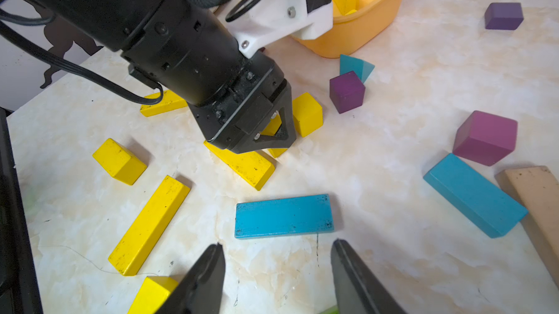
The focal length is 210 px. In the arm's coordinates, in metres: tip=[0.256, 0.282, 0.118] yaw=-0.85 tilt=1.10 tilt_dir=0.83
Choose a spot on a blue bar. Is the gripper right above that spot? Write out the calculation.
Blue bar: pixel (294, 215)
Spot straight below the gripper: (304, 274)
Offset right in the image ≈ -0.004 m
Offset up in the image ≈ 0.041 m
Image right, in the arm's axes = (cos(yaw), sin(yaw)) = (cos(-0.85), sin(-0.85)) = (0.660, -0.751)
Image up, in the arm's axes = (-sin(yaw), cos(yaw)) = (0.751, 0.660)
Move = offset right × image right + offset up × image up = -0.004 × (0.660, -0.751) + 0.041 × (0.751, 0.660) = (0.028, 0.030) m
New position = tip + move = (0.256, 0.282) + (0.028, 0.030) = (0.284, 0.312) m
Length of the move = √(0.028² + 0.030²) = 0.041 m
Lined up (within 0.02 m)? 0.041 ≥ 0.02, so no
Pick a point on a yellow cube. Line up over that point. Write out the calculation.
Yellow cube: pixel (114, 157)
Spot straight below the gripper: (304, 274)
Offset right in the image ≈ -0.220 m
Offset up in the image ≈ 0.112 m
Image right, in the arm's axes = (cos(yaw), sin(yaw)) = (cos(-0.85), sin(-0.85)) = (0.660, -0.751)
Image up, in the arm's axes = (-sin(yaw), cos(yaw)) = (0.751, 0.660)
Move = offset right × image right + offset up × image up = -0.220 × (0.660, -0.751) + 0.112 × (0.751, 0.660) = (-0.061, 0.239) m
New position = tip + move = (0.256, 0.282) + (-0.061, 0.239) = (0.195, 0.521) m
Length of the move = √((-0.061)² + 0.239²) = 0.247 m
Already lined up (within 0.02 m)? 0.247 ≥ 0.02, so no
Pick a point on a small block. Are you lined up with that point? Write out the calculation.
Small block: pixel (484, 204)
Spot straight below the gripper: (304, 274)
Offset right in the image ≈ 0.146 m
Offset up in the image ≈ 0.042 m
Image right, in the arm's axes = (cos(yaw), sin(yaw)) = (cos(-0.85), sin(-0.85)) = (0.660, -0.751)
Image up, in the arm's axes = (-sin(yaw), cos(yaw)) = (0.751, 0.660)
Move = offset right × image right + offset up × image up = 0.146 × (0.660, -0.751) + 0.042 × (0.751, 0.660) = (0.128, -0.082) m
New position = tip + move = (0.256, 0.282) + (0.128, -0.082) = (0.384, 0.200) m
Length of the move = √(0.128² + (-0.082)²) = 0.152 m
Lined up (within 0.02 m)? 0.152 ≥ 0.02, so no
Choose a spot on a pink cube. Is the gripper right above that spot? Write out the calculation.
Pink cube: pixel (486, 134)
Spot straight below the gripper: (304, 274)
Offset right in the image ≈ 0.163 m
Offset up in the image ≈ 0.091 m
Image right, in the arm's axes = (cos(yaw), sin(yaw)) = (cos(-0.85), sin(-0.85)) = (0.660, -0.751)
Image up, in the arm's axes = (-sin(yaw), cos(yaw)) = (0.751, 0.660)
Move = offset right × image right + offset up × image up = 0.163 × (0.660, -0.751) + 0.091 × (0.751, 0.660) = (0.176, -0.062) m
New position = tip + move = (0.256, 0.282) + (0.176, -0.062) = (0.432, 0.220) m
Length of the move = √(0.176² + (-0.062)²) = 0.187 m
Lined up (within 0.02 m)? 0.187 ≥ 0.02, so no
